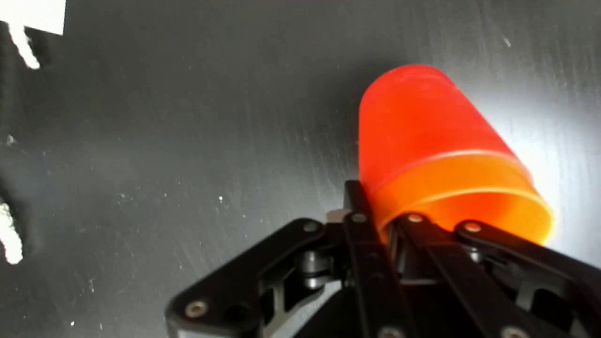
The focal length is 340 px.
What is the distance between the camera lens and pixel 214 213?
0.267m

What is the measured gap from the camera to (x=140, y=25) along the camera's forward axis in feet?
0.815

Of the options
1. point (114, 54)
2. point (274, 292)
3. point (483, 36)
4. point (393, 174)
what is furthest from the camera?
point (114, 54)

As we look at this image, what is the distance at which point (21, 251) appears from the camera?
29.8 centimetres

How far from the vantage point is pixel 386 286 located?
3.36 inches

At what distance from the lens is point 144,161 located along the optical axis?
26.7 centimetres

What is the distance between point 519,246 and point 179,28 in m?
0.241

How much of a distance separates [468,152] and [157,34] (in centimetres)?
22.4

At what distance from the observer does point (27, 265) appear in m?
0.301

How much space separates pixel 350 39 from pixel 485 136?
124mm

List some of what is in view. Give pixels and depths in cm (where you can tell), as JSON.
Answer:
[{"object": "pink cup", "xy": [418, 117], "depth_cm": 15.5}, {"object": "rope", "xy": [10, 234]}, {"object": "orange cup", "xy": [451, 174], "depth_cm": 12.7}]

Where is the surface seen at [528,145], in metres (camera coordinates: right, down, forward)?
(0.148, -0.017, 0.227)

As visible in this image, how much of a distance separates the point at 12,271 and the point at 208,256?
0.184 metres

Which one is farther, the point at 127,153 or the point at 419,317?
the point at 127,153

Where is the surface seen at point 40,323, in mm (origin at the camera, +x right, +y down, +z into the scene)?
(-238, 138, 312)

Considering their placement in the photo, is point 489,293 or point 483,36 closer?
point 489,293

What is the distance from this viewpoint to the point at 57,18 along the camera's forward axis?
0.839 feet

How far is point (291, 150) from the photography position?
9.82 inches
